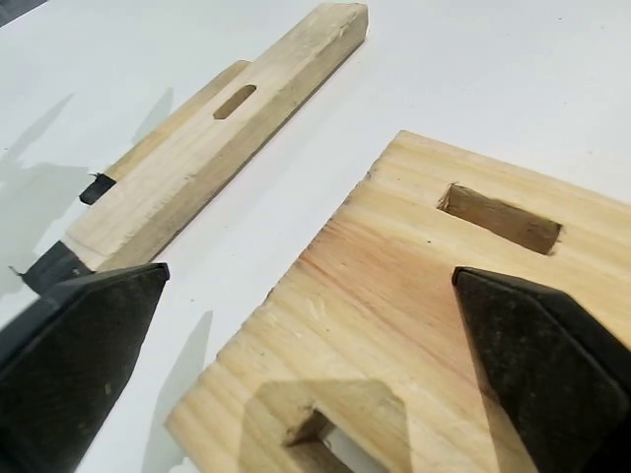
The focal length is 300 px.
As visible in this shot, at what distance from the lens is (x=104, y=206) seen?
153 mm

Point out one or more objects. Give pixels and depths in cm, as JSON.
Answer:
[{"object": "board", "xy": [395, 286], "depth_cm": 9.8}]

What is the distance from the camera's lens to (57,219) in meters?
0.177

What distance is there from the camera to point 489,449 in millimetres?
73

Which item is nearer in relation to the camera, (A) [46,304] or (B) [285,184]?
(A) [46,304]

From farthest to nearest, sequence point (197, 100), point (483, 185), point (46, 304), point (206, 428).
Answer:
point (197, 100)
point (483, 185)
point (206, 428)
point (46, 304)

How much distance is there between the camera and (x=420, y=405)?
80mm

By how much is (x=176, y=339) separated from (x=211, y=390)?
1.86 inches

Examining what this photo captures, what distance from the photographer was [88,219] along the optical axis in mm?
150

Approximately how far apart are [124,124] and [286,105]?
0.411 feet

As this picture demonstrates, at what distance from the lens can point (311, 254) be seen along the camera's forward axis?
10.9cm

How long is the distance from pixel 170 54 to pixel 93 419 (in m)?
0.288

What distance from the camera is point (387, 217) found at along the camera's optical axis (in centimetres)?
11.2

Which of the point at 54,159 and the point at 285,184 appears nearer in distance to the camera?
the point at 285,184

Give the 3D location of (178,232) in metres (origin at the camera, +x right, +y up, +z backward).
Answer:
(-0.071, 0.011, -0.157)

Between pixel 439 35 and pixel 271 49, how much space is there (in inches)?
4.47

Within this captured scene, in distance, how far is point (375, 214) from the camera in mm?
113

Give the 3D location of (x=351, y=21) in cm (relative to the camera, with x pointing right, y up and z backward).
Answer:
(2.4, 15.3, -19.7)
